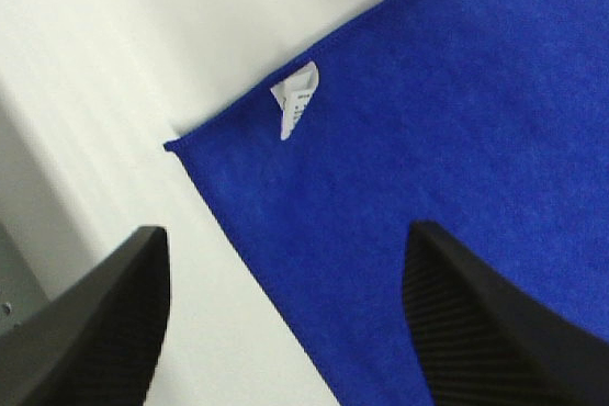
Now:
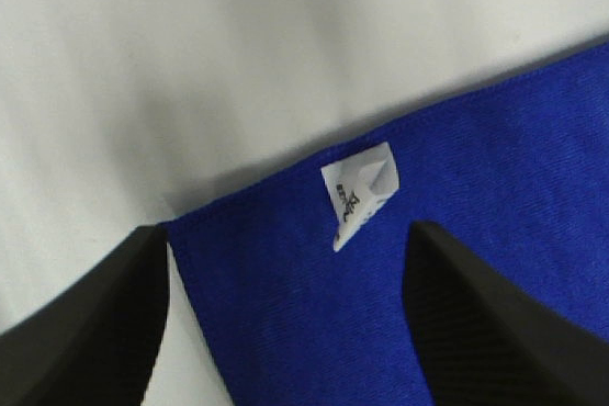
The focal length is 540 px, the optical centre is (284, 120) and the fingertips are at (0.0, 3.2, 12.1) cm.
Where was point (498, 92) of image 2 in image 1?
[386, 8]
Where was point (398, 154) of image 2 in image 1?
[323, 67]
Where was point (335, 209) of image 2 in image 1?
[283, 113]
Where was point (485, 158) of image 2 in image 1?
[389, 59]
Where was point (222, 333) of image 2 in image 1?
[229, 219]
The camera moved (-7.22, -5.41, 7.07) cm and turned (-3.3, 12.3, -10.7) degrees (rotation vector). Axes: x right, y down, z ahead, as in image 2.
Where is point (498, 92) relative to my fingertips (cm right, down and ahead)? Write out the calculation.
Same point in image 1: (386, 8)
Lens distortion: small
With the camera's turn undone = (386, 8) rotated by (3.3, -12.3, 10.7) degrees = (292, -12)
Shift in x = 292 - 498 = -206 px
Pixels from centre = 292 - 284 = 8 px
Depth = (focal length * move right - pixels from centre * move ahead) / shift = (540 * (-7.22) - 8 * 7.07) / (-206) = (-3898.8 - 56.56) / (-206) = -3955.36 / (-206) = 19.2 cm
Right of the camera = (x - centre x) * depth / focal length = (498 - 284) * 19.2 / 540 = 7.6 cm
Down from the camera = (y - centre y) * depth / focal length = (92 - 120) * 19.2 / 540 = -1.0 cm
Offset = (right, down, depth) - fingertips = (7.6, -1.0, 19.2) - (0.0, 3.2, 12.1) = (7.6, -4.2, 7.1) cm
Would closing now pinch that exact spot? no
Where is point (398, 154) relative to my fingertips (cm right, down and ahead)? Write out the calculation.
Same point in image 1: (323, 67)
Lens distortion: small
With the camera's turn undone = (323, 67) rotated by (3.3, -12.3, 10.7) degrees = (219, 32)
Shift in x = 219 - 398 = -179 px
Pixels from centre = 219 - 284 = -65 px
Depth = (focal length * move right - pixels from centre * move ahead) / shift = (540 * (-7.22) - (-65) * 7.07) / (-179) = (-3898.8 - (-459.55)) / (-179) = -3439.25 / (-179) = 19.2 cm
Right of the camera = (x - centre x) * depth / focal length = (398 - 284) * 19.2 / 540 = 4.1 cm
Down from the camera = (y - centre y) * depth / focal length = (154 - 120) * 19.2 / 540 = 1.2 cm
Offset = (right, down, depth) - fingertips = (4.1, 1.2, 19.2) - (0.0, 3.2, 12.1) = (4.1, -2.0, 7.1) cm
Would closing now pinch that exact spot? no
